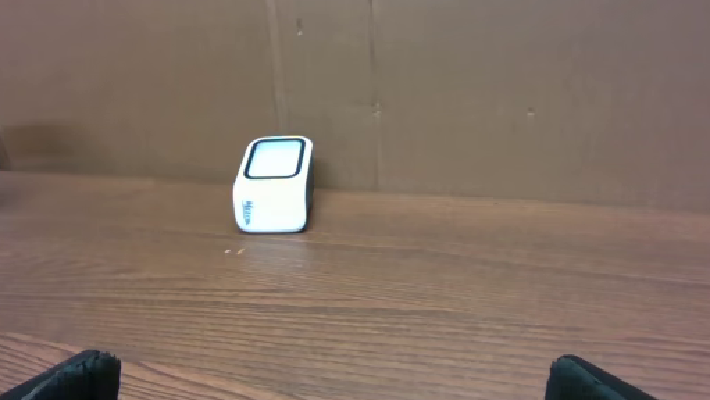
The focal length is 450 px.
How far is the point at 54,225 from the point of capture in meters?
0.607

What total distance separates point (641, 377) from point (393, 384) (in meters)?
0.175

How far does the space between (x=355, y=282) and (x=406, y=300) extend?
0.189 ft

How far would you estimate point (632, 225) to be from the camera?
52.6 centimetres

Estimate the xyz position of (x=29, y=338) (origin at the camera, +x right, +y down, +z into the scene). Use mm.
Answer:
(-296, 126, 391)

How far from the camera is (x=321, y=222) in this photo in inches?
22.63

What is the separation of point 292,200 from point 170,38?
0.340 metres

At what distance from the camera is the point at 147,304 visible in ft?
1.411

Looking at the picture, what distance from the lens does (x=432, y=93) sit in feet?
1.915

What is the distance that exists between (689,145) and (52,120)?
0.981 m

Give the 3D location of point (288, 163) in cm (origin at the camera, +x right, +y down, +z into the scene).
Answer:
(-8.5, -4.6, 56.8)

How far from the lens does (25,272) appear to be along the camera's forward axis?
19.53 inches

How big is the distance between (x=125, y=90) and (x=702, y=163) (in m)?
0.809

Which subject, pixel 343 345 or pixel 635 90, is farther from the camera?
pixel 635 90

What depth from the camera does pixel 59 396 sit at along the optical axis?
0.073 m

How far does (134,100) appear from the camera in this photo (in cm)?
72.9

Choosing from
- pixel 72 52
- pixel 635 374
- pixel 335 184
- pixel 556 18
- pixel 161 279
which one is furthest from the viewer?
pixel 72 52

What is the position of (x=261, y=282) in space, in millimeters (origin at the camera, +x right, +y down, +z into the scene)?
(-96, 85, 457)

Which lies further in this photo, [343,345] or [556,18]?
[556,18]

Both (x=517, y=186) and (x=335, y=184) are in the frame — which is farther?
(x=335, y=184)

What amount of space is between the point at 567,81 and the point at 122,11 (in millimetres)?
630

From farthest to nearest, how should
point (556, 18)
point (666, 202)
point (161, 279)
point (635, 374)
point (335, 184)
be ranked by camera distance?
point (335, 184), point (666, 202), point (556, 18), point (161, 279), point (635, 374)

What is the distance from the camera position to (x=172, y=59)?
67.6 centimetres
